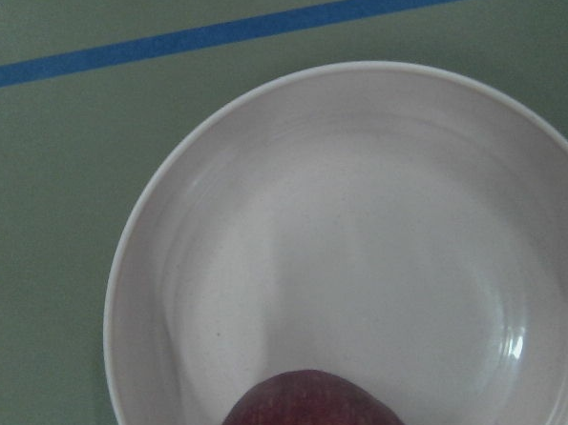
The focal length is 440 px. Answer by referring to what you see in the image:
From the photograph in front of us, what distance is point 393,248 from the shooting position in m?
0.186

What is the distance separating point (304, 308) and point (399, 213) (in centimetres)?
5.6

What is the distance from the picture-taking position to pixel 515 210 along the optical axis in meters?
0.182

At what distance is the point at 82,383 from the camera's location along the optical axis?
19.1 cm

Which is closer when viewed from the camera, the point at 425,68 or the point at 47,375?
the point at 425,68

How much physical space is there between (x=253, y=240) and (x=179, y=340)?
0.169 ft

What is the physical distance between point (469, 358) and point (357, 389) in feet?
0.169

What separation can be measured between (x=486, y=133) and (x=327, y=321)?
99mm

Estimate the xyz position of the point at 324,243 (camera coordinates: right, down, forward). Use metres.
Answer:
(0.017, 0.013, 0.187)

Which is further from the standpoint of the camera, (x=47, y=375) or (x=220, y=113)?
(x=47, y=375)

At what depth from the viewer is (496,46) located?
0.644 feet

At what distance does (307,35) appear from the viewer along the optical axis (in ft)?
0.651

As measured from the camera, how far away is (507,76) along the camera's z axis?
0.641ft

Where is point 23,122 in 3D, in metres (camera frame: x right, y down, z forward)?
(-0.118, -0.041, 0.198)

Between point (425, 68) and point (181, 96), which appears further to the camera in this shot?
point (181, 96)

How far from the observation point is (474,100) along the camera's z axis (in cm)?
17.1

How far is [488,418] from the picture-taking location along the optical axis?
17.9cm

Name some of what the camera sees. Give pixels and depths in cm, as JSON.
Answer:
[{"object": "plate", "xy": [355, 219], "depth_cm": 18.7}, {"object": "apple", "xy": [311, 410], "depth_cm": 14.7}]
